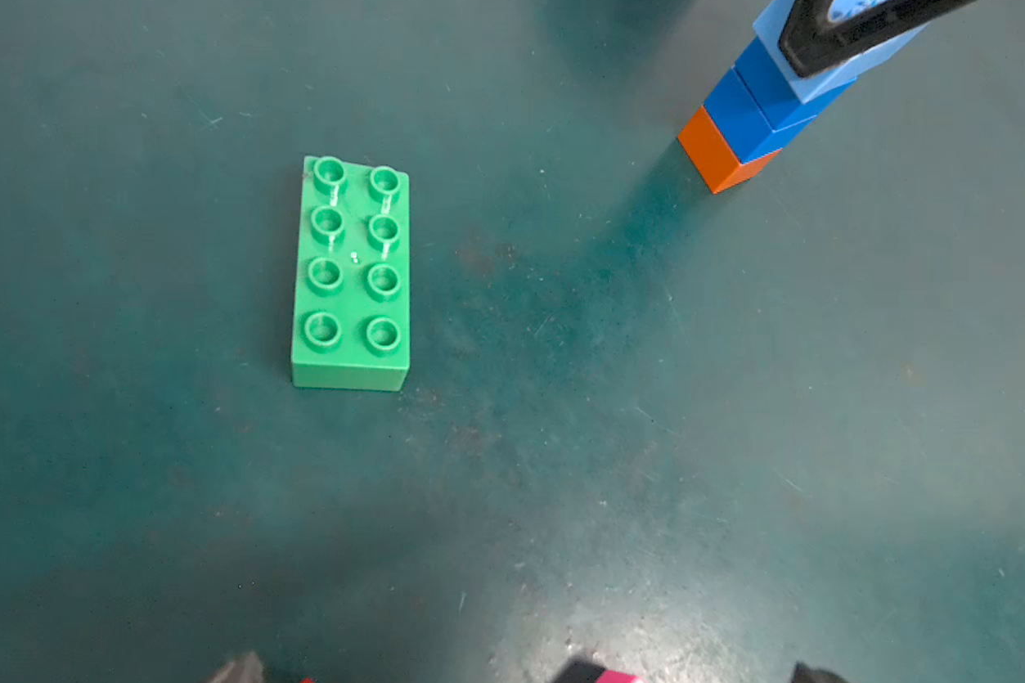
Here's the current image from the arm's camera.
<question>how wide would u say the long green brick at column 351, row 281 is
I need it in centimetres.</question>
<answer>3.0 centimetres</answer>
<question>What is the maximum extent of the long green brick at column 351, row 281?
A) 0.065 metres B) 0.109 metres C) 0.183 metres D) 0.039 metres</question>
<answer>A</answer>
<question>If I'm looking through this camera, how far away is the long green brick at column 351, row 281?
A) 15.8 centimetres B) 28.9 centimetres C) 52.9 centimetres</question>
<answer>A</answer>
